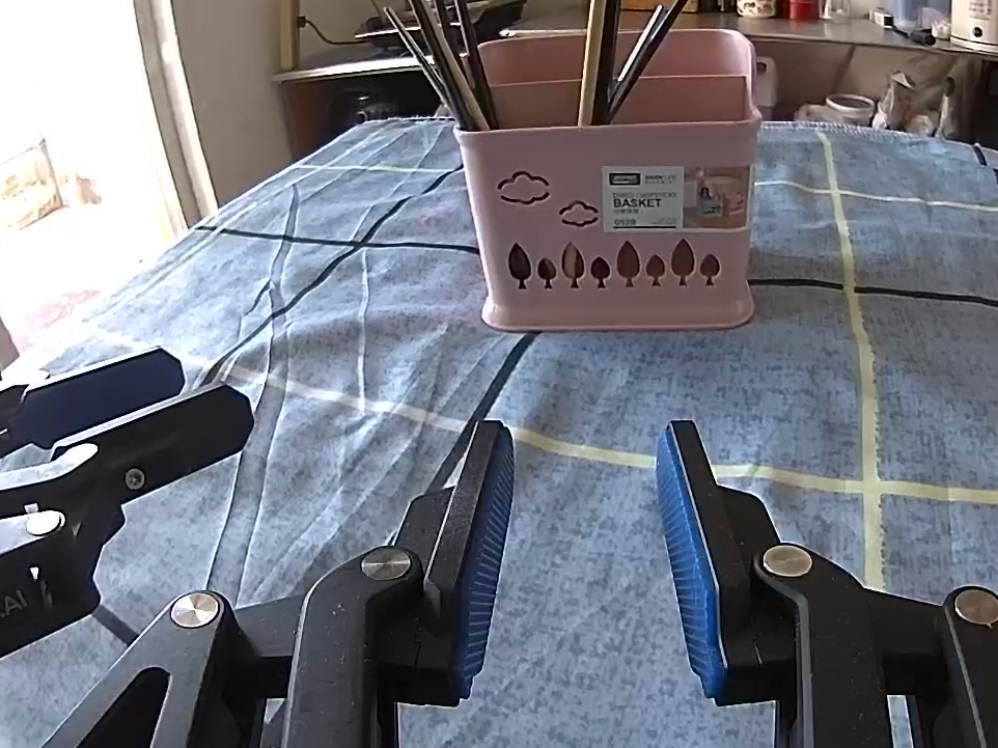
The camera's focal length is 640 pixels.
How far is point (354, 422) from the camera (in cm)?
27.5
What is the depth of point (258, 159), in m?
1.45
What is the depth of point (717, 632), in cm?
6.9
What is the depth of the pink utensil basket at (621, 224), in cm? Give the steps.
Physical size ≈ 13.6 cm
Edge pixels: (467, 181), (750, 179)
Size in pixels = √((750 − 467)² + (181 − 179)²) = 283 px
Distance from the camera = focal length × physical size ÷ size in pixels = 640 × 13.6 ÷ 283 = 30.8 cm
